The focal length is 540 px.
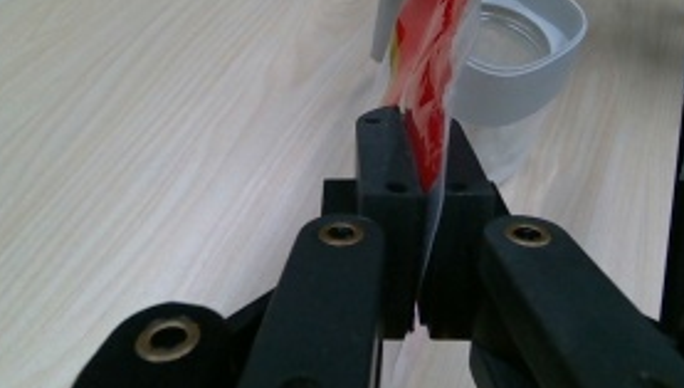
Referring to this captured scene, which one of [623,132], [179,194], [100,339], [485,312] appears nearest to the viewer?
[485,312]

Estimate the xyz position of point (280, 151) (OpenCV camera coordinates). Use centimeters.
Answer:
(-3.7, -2.6, 32.4)

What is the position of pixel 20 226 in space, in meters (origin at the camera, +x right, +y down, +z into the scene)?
(-0.171, 0.017, 0.295)

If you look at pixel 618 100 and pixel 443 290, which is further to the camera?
pixel 618 100

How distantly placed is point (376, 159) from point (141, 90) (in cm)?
29.6

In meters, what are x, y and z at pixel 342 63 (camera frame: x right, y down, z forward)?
(0.000, -0.091, 0.368)

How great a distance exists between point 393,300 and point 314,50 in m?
0.31

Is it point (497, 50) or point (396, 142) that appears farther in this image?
point (497, 50)

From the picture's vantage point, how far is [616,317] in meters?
0.06

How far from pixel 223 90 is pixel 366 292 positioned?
0.31 metres

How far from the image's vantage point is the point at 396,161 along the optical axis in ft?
0.31

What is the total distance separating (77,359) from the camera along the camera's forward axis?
0.26m

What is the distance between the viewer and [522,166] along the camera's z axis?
320 mm

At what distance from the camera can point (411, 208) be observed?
0.280 feet

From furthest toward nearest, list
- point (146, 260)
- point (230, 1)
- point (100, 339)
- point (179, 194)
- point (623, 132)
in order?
point (230, 1) → point (623, 132) → point (179, 194) → point (146, 260) → point (100, 339)

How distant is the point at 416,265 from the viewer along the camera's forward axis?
8.8 centimetres

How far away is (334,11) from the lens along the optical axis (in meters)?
0.40

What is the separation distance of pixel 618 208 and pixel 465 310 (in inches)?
10.03

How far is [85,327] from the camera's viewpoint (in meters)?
0.27

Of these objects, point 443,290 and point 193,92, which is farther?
point 193,92

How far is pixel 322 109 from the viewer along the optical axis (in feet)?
1.13

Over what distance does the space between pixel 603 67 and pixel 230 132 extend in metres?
0.26

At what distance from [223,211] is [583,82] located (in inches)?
10.04
